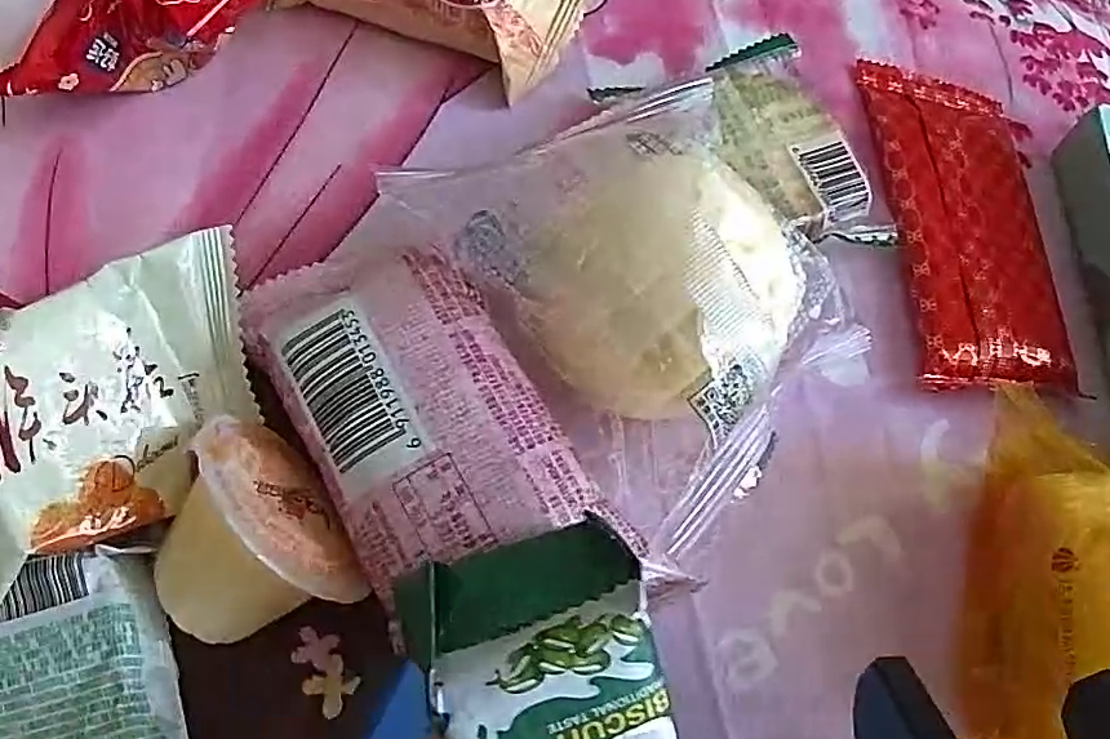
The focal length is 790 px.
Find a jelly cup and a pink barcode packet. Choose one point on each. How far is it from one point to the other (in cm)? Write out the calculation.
Jelly cup: at (249, 534), depth: about 13.2 cm
Pink barcode packet: at (431, 419), depth: about 14.9 cm
Offset across the image: about 3.8 cm
Depth offset = 14.9 - 13.2 = 1.7 cm
Distance = sqrt(offset across the image^2 + depth offset^2) = sqrt(3.8^2 + 1.7^2) = 4.2 cm
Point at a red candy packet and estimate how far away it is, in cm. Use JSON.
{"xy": [147, 10], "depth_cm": 15.1}
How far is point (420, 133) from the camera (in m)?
0.202
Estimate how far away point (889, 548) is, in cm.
18.9
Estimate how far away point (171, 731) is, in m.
0.138
